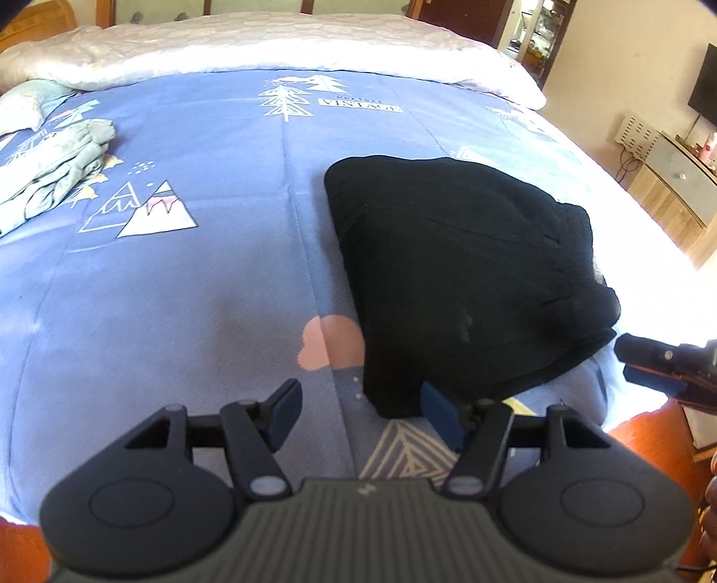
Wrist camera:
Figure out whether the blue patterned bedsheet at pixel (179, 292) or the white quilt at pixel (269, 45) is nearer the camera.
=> the blue patterned bedsheet
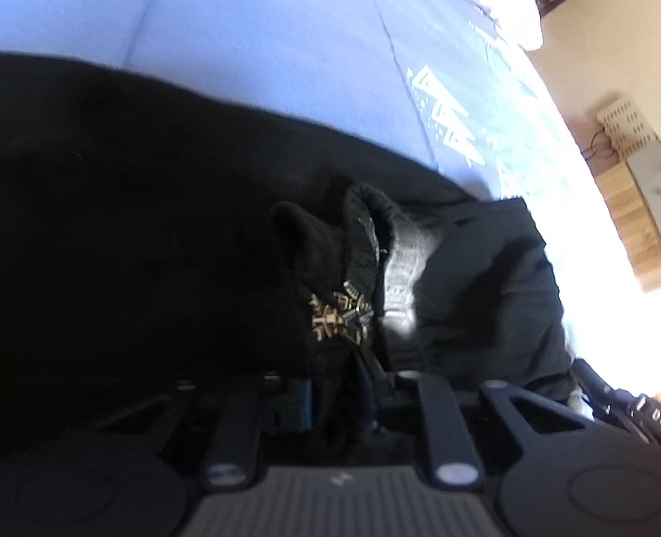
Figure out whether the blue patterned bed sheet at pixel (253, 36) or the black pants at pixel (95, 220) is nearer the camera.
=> the black pants
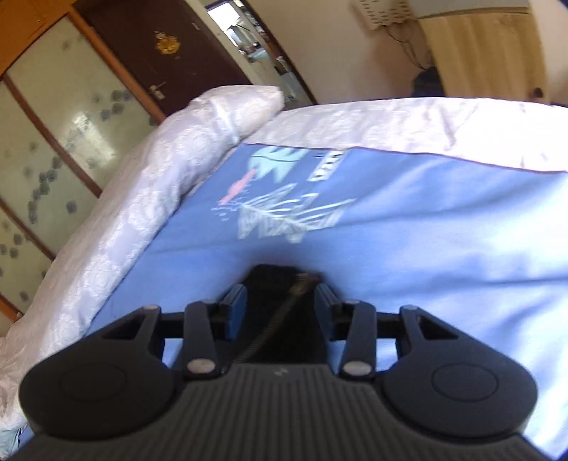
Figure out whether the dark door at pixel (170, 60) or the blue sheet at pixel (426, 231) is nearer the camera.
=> the blue sheet
